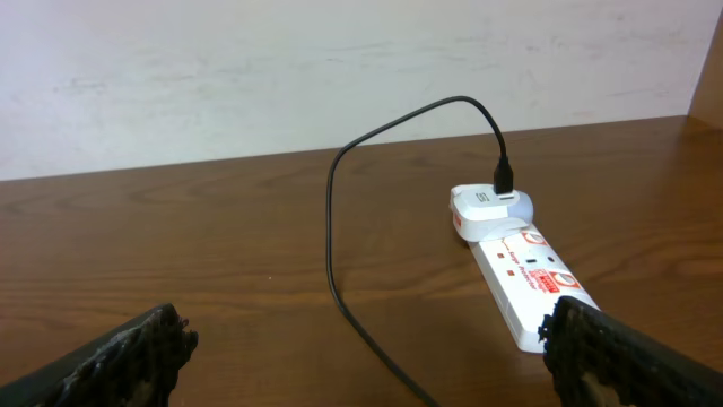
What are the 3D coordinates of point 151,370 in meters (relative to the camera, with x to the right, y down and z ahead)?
(-0.043, 0.035, 0.076)

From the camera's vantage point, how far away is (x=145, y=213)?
499 millimetres

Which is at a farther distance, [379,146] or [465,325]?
[379,146]

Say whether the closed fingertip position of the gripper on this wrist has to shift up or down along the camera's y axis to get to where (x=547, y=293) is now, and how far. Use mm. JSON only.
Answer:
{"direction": "down", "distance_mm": 35}

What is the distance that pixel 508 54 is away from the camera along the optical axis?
21.82 inches

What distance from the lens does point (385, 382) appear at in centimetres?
25.2

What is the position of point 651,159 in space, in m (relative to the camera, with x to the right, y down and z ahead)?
(0.383, -0.054, 0.474)

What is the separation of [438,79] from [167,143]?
45.1cm

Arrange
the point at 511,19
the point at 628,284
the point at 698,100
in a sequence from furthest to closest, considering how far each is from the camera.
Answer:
1. the point at 698,100
2. the point at 511,19
3. the point at 628,284

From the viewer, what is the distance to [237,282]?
0.357m

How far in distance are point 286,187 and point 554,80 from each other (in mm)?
448

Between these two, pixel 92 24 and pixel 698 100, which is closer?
pixel 92 24

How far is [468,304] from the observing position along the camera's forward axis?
0.991 feet

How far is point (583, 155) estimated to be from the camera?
501 millimetres

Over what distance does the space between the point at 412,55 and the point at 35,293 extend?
549mm

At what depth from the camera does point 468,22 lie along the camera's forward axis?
1.736 ft

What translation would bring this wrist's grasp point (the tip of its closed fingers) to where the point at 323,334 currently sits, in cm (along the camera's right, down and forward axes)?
(-2.7, 7.1, 19.8)

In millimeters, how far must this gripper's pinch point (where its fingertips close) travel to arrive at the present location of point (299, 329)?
222

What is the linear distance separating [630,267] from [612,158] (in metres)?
0.219

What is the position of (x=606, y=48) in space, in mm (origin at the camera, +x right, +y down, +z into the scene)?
(376, -233, 551)

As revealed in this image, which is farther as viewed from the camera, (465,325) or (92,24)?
(92,24)

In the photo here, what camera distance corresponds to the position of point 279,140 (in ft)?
1.978

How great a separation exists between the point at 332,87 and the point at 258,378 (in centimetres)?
42.5

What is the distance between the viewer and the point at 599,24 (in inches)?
21.03

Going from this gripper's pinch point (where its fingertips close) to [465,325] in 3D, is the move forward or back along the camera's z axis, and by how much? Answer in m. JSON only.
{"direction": "forward", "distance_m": 0.191}

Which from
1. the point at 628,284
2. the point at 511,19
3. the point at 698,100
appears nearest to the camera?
the point at 628,284

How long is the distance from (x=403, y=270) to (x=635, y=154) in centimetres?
38.5
